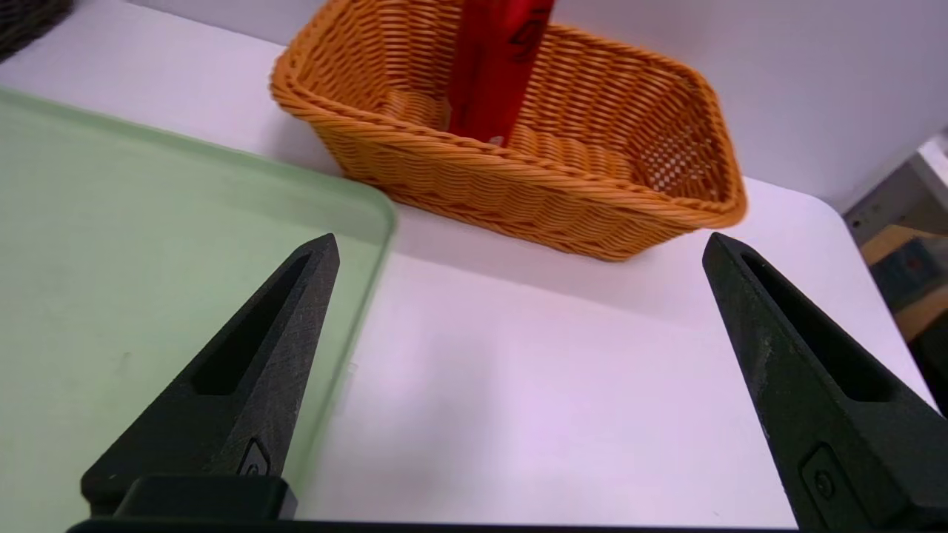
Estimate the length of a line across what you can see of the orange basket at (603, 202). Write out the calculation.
True size: about 28.7 cm
Edge pixels: (279, 58), (743, 188)
Apparent size = sqrt((743 - 279)^2 + (188 - 58)^2) = 482 px
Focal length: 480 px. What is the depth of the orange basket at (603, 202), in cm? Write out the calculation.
Distance = focal length * true size / apparent size = 480 * 28.7 / 482 = 28.6 cm
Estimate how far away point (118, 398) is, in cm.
22.6
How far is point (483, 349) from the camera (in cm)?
28.6
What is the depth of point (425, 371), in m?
0.269
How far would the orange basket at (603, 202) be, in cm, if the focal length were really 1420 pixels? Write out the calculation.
Distance = focal length * true size / apparent size = 1420 * 28.7 / 482 = 84.6 cm
